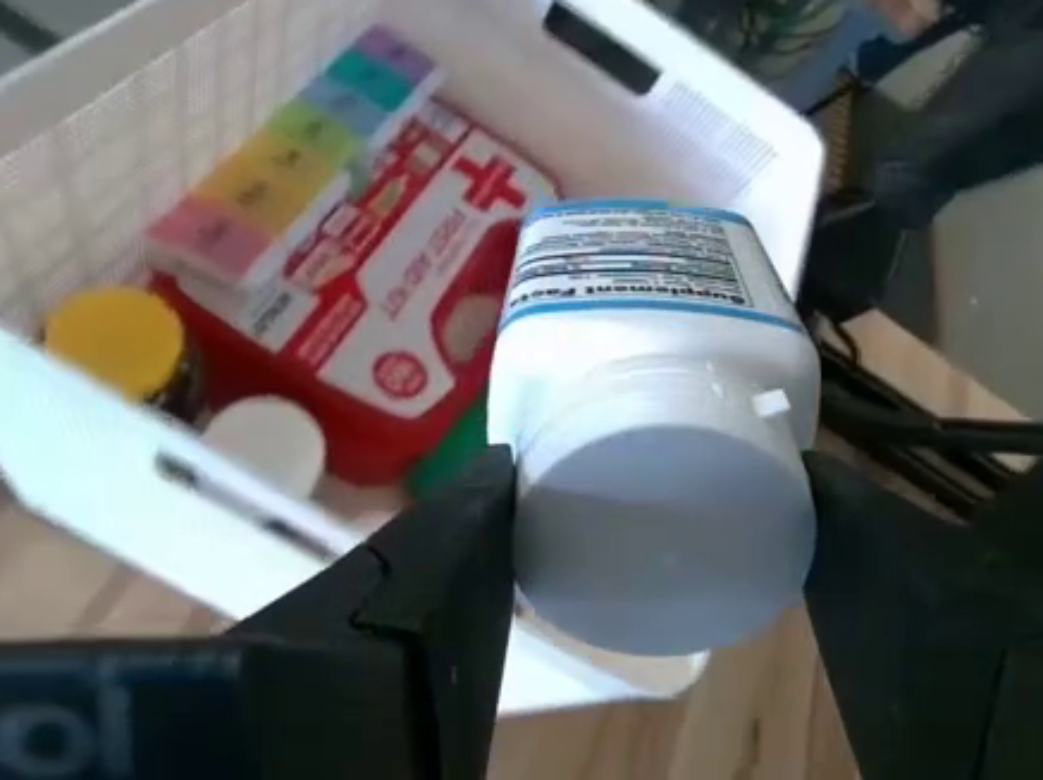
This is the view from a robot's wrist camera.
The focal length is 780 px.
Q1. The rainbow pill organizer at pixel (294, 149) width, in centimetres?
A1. approx. 6 cm

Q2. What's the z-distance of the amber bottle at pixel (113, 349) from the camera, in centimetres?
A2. approx. 30 cm

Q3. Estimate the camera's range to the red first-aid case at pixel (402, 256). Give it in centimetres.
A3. approx. 45 cm

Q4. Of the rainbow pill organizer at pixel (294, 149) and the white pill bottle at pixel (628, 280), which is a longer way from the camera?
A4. the rainbow pill organizer

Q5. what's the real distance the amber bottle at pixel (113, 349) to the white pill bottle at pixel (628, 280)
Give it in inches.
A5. approx. 11 in

